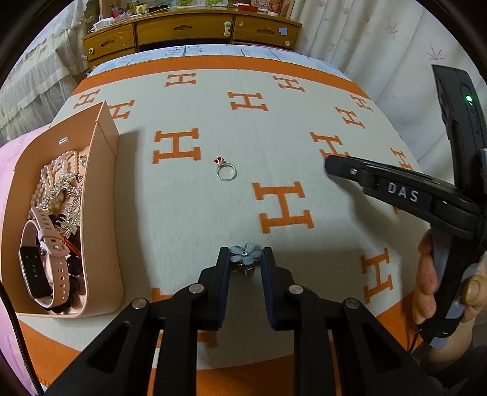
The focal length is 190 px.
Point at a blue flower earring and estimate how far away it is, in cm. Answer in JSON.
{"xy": [246, 259], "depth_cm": 12.1}
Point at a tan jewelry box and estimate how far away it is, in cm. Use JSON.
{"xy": [90, 132], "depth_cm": 13.7}
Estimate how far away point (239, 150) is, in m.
0.172
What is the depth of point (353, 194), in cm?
17.2
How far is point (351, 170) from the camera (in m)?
0.139
